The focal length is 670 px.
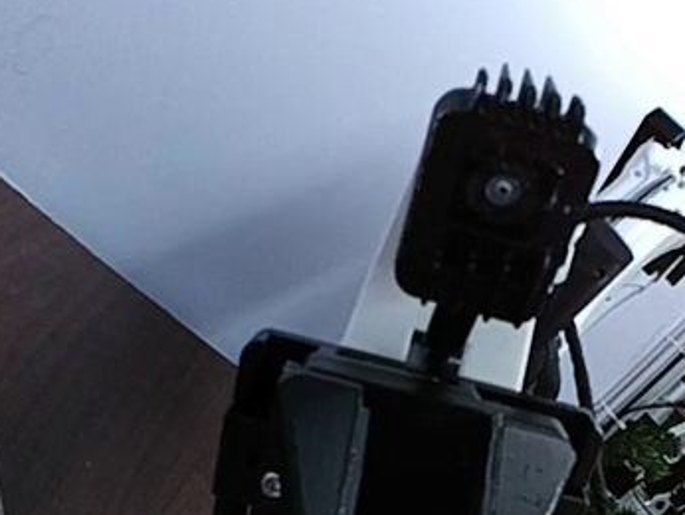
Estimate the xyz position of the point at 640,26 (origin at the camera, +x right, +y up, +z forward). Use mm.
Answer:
(311, 251, 633)

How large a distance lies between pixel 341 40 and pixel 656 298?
17.87 inches

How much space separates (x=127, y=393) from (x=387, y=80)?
1.266ft

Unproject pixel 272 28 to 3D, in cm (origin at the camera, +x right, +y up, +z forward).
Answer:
(-7.0, 22.9, 64.0)

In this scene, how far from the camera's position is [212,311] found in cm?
71.2

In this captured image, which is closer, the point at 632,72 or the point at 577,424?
the point at 577,424

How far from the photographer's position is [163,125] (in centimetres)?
66.3

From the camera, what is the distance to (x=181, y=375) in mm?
578

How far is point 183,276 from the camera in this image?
702 mm

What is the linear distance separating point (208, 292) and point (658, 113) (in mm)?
483

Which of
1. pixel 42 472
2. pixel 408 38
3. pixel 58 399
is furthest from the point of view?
pixel 408 38

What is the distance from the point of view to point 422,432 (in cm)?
16.1

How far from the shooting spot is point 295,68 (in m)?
0.650

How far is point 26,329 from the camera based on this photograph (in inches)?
18.21

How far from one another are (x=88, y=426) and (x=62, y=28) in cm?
43.1

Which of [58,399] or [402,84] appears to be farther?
[402,84]

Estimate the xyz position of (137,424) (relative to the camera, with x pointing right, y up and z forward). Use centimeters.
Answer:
(-15.5, -12.3, 47.4)

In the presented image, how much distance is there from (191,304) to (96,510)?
1.166 ft

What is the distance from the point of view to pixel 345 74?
0.651 m

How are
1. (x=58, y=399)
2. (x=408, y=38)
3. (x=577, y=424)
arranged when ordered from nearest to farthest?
(x=577, y=424)
(x=58, y=399)
(x=408, y=38)

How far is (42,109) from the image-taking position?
658 mm

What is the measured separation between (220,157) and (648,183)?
1.409 feet

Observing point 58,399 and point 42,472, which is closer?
point 42,472
